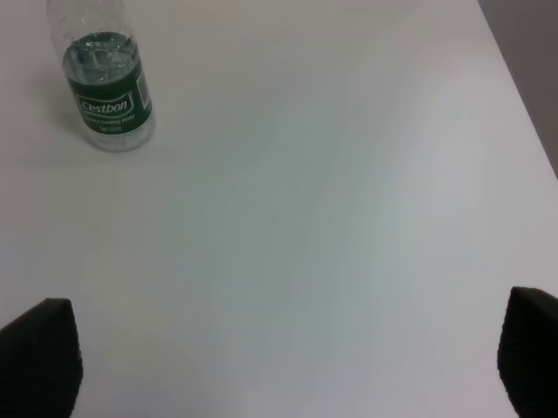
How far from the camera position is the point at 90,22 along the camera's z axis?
1.174ft

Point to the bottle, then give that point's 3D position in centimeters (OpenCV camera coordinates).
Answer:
(106, 86), at (-12.3, -8.7, 38.2)

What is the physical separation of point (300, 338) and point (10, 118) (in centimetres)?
30.0

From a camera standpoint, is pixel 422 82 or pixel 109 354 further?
pixel 422 82

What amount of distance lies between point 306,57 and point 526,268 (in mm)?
287

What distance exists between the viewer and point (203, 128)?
464 millimetres

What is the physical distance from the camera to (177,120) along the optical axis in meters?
0.466

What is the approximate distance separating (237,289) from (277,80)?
9.04 inches

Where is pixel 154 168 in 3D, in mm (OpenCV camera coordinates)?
(-101, -32, 431)

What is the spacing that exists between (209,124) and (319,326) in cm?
20.7

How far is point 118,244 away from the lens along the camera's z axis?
38.5 cm

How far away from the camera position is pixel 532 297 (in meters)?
0.114

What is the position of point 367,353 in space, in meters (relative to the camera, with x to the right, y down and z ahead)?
(0.059, 0.097, 0.355)

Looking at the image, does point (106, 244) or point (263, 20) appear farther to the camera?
point (263, 20)

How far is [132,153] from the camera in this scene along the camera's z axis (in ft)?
1.437

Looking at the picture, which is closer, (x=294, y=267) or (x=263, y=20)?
(x=294, y=267)

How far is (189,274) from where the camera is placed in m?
0.376

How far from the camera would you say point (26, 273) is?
36.3cm
